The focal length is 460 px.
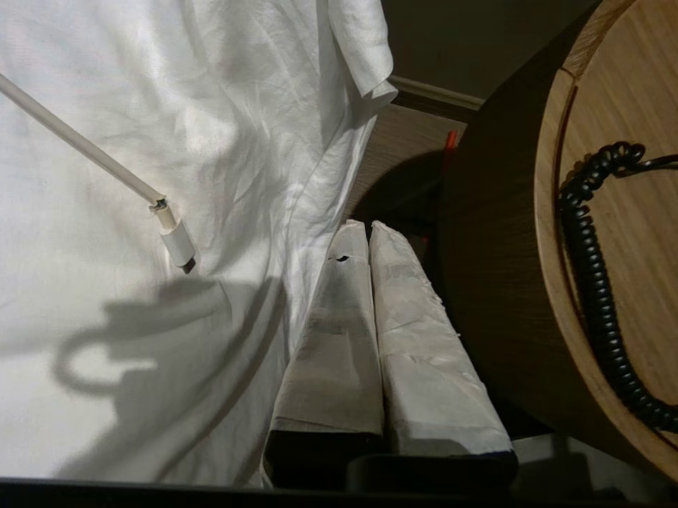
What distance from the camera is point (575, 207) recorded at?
282 millimetres

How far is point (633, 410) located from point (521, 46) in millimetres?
586

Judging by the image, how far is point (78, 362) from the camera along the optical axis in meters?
0.186

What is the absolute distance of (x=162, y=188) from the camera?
0.651 feet

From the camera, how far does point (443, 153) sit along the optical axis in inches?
36.79

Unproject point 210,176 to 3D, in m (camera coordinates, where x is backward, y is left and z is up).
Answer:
(-0.207, 0.058, 0.035)

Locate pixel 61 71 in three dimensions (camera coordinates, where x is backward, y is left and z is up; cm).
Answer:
(-16.8, 10.4, 6.8)

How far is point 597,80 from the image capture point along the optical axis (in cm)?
30.7

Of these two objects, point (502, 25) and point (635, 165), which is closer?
point (635, 165)

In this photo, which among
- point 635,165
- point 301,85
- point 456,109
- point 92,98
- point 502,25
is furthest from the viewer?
point 456,109

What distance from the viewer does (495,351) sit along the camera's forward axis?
14.79 inches

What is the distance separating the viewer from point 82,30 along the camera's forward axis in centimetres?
16.7

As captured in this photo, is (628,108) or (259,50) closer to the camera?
(259,50)

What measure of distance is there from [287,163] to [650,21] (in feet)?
0.875

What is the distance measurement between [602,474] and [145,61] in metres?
0.741

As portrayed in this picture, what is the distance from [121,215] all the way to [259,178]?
7.5cm

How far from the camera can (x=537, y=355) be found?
1.042ft

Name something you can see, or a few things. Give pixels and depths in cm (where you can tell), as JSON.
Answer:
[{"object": "white charging cable", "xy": [30, 106]}, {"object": "white bed sheet", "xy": [47, 317], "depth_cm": 18.0}]
